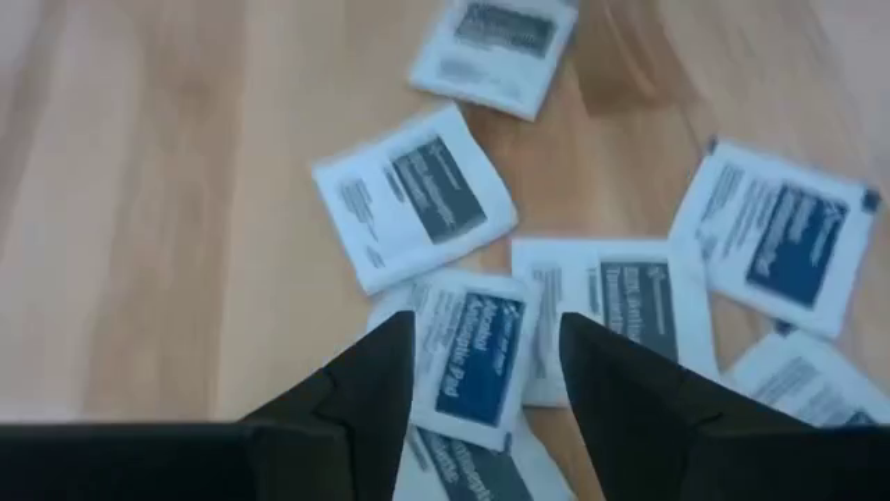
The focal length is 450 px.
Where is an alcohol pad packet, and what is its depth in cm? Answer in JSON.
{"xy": [474, 308], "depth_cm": 13.8}
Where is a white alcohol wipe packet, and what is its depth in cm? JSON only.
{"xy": [415, 195], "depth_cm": 15.2}
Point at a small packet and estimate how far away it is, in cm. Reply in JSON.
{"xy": [776, 220], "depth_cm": 13.7}
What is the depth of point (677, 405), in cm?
6.3
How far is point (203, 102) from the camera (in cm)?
17.9
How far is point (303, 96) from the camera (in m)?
0.174
